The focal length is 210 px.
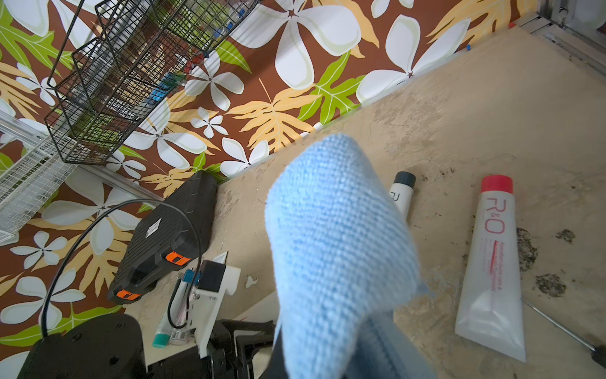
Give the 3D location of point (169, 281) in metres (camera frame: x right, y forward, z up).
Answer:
(-0.379, 0.605, -0.247)

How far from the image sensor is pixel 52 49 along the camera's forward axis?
45.6cm

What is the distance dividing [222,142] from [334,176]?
2.124 ft

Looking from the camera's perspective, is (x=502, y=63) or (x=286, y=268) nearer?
(x=286, y=268)

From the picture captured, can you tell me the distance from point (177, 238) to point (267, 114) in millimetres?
371

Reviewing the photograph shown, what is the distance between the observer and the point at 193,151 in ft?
2.243

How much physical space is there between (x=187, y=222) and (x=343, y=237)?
23.02 inches

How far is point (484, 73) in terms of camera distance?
348 mm

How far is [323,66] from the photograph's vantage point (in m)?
0.466

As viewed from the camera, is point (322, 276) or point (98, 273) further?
point (98, 273)

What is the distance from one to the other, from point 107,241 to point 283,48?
82.7cm

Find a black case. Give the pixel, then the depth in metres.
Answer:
[171, 240], 0.541 metres

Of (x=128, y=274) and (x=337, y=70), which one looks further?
(x=128, y=274)

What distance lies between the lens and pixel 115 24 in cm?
40.4

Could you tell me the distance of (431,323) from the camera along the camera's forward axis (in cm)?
23.0

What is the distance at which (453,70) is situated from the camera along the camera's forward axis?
0.388 meters

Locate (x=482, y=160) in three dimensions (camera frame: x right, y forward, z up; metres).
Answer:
(0.241, 0.283, 0.035)

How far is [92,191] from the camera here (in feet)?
2.426
